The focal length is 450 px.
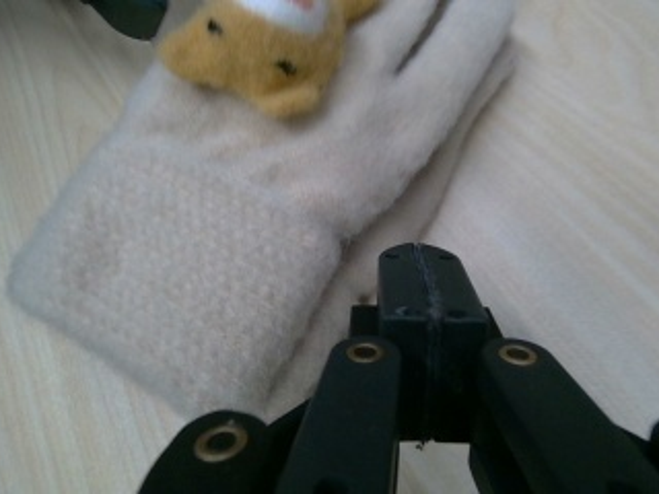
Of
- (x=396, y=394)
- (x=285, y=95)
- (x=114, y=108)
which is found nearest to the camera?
(x=396, y=394)

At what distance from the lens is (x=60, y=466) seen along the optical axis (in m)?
0.133

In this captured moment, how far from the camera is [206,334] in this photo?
0.121 m

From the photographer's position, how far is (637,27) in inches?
6.14

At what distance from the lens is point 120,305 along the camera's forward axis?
0.125 metres

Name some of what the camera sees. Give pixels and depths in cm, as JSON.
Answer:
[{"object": "beige glove", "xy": [213, 237], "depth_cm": 12.7}]

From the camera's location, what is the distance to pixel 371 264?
0.412ft

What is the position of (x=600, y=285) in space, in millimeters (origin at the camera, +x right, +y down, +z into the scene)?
(79, 11, 124)

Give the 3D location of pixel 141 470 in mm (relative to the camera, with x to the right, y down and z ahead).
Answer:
(-52, 62, 129)

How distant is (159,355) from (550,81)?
156 mm

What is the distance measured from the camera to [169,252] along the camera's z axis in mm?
128

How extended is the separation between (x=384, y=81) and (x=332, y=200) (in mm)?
47

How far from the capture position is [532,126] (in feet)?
0.487

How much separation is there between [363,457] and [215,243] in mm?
87

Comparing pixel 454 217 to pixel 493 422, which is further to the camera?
pixel 454 217

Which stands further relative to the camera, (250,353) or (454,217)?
(454,217)

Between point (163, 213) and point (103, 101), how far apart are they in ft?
0.292

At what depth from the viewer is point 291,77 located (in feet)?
0.441
